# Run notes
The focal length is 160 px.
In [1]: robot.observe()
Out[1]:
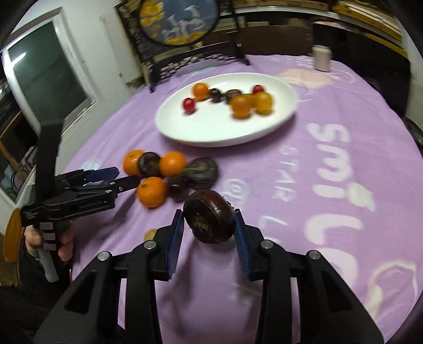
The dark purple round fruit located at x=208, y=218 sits 11 cm from the camera.
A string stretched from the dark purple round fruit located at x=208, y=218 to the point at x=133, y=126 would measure 34 cm.
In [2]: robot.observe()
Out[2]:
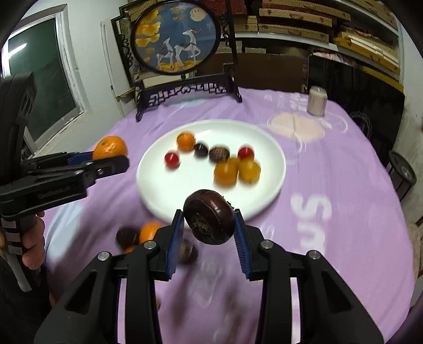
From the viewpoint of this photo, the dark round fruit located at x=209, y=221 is 10 cm away.
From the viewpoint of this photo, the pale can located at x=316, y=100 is 39 cm away.
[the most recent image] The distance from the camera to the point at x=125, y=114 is 138 cm.
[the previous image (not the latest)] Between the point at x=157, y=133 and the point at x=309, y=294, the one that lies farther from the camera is the point at x=157, y=133.
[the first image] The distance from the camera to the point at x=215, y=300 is 11 cm.
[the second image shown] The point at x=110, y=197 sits 26 cm from the camera.
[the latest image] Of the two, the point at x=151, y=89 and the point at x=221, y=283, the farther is the point at x=151, y=89.
